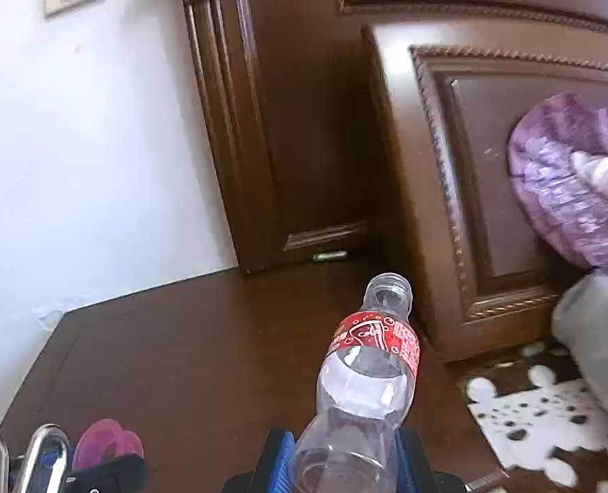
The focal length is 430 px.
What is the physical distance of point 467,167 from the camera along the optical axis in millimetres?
379

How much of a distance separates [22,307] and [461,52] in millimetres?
682

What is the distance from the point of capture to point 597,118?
1.108ft

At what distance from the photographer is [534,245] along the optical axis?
376mm

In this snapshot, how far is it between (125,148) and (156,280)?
190mm

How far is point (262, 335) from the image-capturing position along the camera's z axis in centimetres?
41.0

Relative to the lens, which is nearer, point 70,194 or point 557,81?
point 557,81

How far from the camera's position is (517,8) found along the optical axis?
433 mm

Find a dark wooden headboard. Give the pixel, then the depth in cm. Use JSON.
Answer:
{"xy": [478, 143], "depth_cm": 38.0}

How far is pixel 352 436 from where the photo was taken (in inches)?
4.47

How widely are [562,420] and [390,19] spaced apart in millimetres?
464

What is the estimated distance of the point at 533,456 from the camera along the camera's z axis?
276mm

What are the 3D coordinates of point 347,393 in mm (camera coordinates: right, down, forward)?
(14, 47, 130)

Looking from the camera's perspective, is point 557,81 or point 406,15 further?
point 406,15

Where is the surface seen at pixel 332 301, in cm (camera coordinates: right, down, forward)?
(3.1, 5.8, 44.6)

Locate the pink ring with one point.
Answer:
[108, 436]

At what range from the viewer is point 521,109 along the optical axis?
0.382m

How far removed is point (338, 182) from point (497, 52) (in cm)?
24.7

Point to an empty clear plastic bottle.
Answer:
(363, 391)

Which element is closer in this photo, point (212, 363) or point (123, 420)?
point (123, 420)
